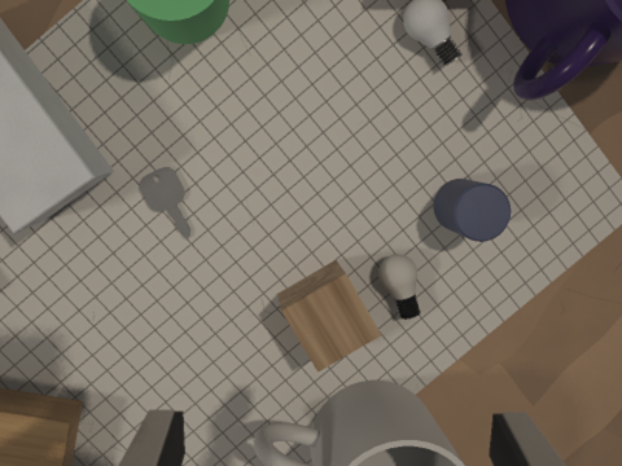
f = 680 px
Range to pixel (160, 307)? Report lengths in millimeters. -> 378 mm
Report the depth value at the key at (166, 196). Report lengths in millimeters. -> 366 mm
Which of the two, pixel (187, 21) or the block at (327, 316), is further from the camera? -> The block at (327, 316)
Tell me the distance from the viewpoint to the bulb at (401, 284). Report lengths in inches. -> 15 in
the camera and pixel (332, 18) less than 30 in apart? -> Yes
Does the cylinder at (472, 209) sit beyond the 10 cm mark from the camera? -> Yes
